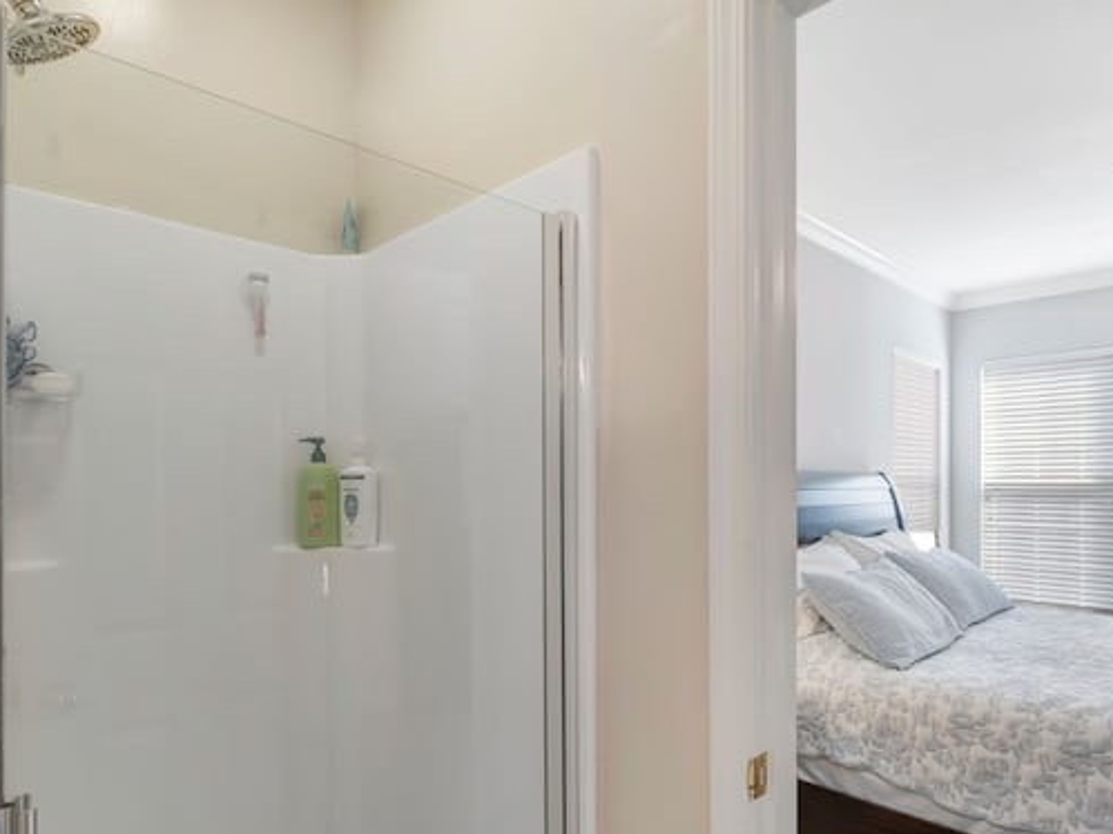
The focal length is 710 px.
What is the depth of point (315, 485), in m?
1.732
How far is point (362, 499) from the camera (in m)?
1.709
